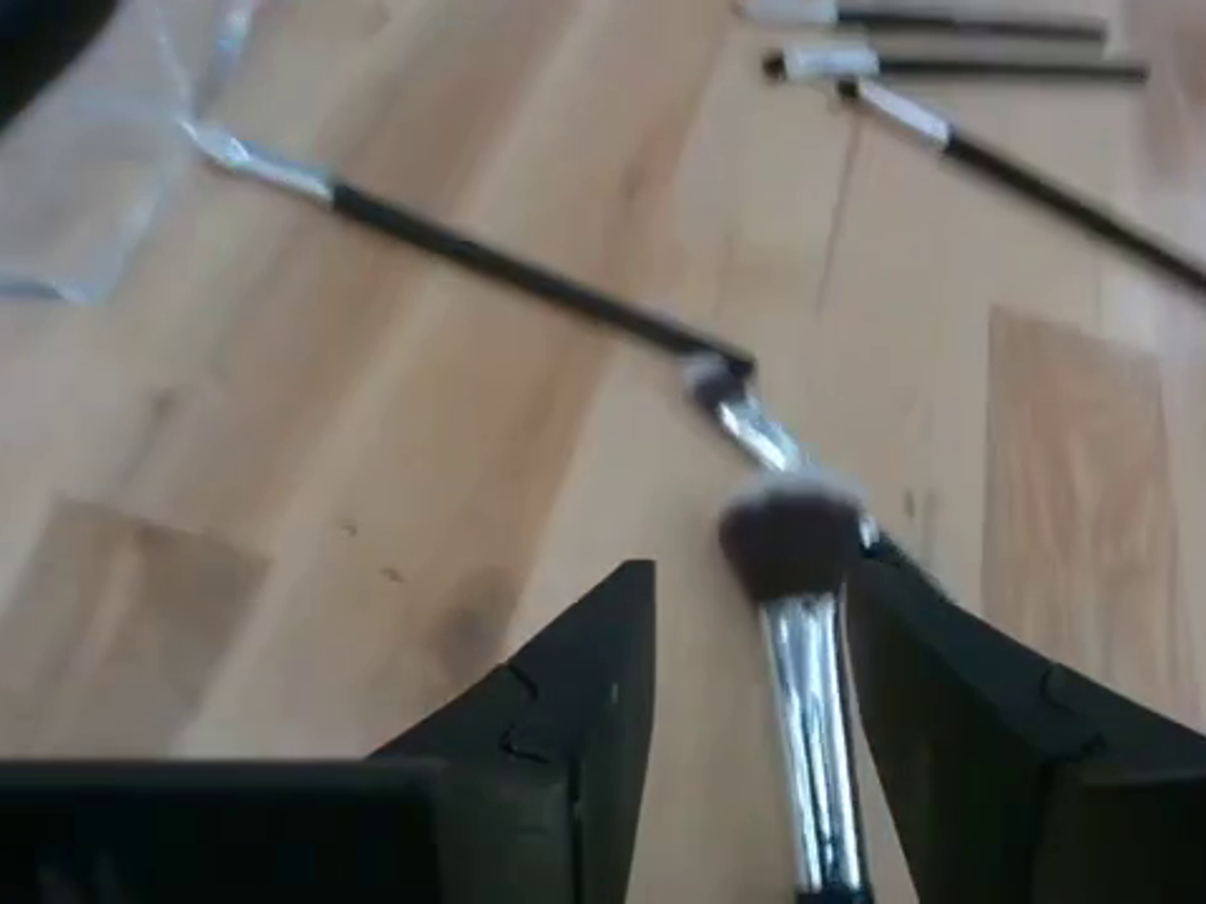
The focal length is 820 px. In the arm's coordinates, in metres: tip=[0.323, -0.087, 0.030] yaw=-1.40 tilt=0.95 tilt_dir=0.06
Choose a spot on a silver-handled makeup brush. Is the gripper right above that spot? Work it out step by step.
Silver-handled makeup brush: pixel (802, 639)
Going straight down, the gripper lands at: (702, 710)
Error right in the picture ≈ 0.018 m
Error up in the picture ≈ 0.013 m
Picture right, in the arm's axes = (cos(yaw), sin(yaw)) = (cos(-1.40), sin(-1.40)) = (0.170, -0.985)
Picture up, in the arm's axes = (-sin(yaw), cos(yaw)) = (0.985, 0.170)
Move = error right × picture right + error up × picture up = 0.018 × (0.170, -0.985) + 0.013 × (0.985, 0.170) = (0.016, -0.016) m
Goal = tip + move = (0.323, -0.087) + (0.016, -0.016) = (0.339, -0.103) m
Length of the move = √(0.016² + (-0.016)²) = 0.023 m
Lined up (within 0.02 m)? 0.023 ≥ 0.02, so no
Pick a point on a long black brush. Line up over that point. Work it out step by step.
Long black brush: pixel (478, 252)
Going straight down, the gripper lands at: (702, 710)
Error right in the picture ≈ -0.054 m
Error up in the picture ≈ 0.102 m
Picture right, in the arm's axes = (cos(yaw), sin(yaw)) = (cos(-1.40), sin(-1.40)) = (0.170, -0.985)
Picture up, in the arm's axes = (-sin(yaw), cos(yaw)) = (0.985, 0.170)
Move = error right × picture right + error up × picture up = -0.054 × (0.170, -0.985) + 0.102 × (0.985, 0.170) = (0.091, 0.071) m
Goal = tip + move = (0.323, -0.087) + (0.091, 0.071) = (0.414, -0.016) m
Length of the move = √(0.091² + 0.071²) = 0.115 m
Already lined up (within 0.02 m)? 0.115 ≥ 0.02, so no
